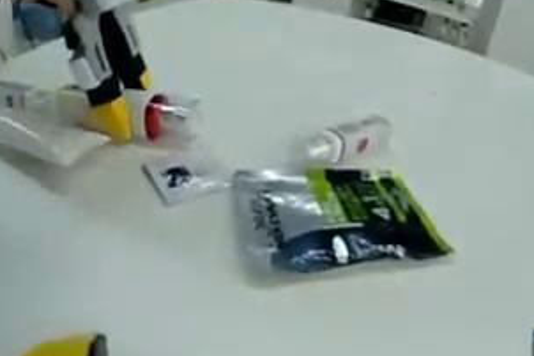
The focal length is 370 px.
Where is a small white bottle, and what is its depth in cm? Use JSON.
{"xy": [345, 142], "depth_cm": 34.9}
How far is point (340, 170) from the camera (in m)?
0.34
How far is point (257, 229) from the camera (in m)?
0.26
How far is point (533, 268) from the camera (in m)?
0.28
